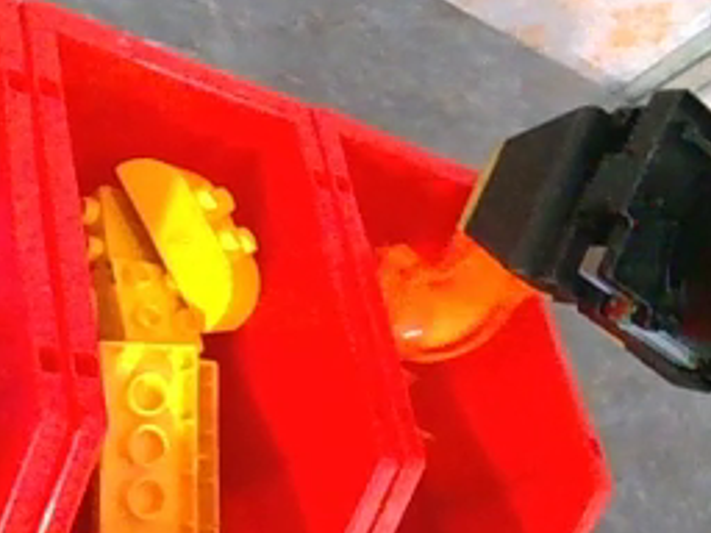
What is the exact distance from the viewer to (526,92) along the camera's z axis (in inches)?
29.90

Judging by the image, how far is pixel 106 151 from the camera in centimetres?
37.4

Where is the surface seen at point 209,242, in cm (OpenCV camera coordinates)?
(-4.8, -0.8, 35.9)

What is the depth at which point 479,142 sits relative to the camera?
67.6cm

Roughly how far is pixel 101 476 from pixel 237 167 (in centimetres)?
13.1

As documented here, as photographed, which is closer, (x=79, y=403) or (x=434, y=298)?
(x=79, y=403)

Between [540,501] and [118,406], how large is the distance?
0.19 meters

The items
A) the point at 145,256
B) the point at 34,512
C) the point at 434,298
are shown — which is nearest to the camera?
the point at 34,512

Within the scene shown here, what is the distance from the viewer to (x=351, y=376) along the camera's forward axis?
0.35 m

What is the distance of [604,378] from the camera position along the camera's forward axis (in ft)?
2.11

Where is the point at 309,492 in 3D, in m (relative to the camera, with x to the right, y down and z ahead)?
(-0.015, 0.074, 0.354)

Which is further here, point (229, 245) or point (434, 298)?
point (434, 298)

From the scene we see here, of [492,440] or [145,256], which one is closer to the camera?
[145,256]

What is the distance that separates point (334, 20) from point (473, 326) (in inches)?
10.00

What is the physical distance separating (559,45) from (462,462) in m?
0.46

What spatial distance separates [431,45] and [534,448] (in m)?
0.33

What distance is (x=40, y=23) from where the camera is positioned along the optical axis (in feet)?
1.05

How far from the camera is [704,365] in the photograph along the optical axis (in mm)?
364

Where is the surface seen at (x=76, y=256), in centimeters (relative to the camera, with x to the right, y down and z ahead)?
(-7.4, -0.3, 28.5)

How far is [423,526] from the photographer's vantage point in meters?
0.45

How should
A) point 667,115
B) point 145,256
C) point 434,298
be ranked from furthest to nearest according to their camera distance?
1. point 434,298
2. point 145,256
3. point 667,115

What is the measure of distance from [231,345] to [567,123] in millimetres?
135

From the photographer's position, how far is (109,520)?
31.9 cm
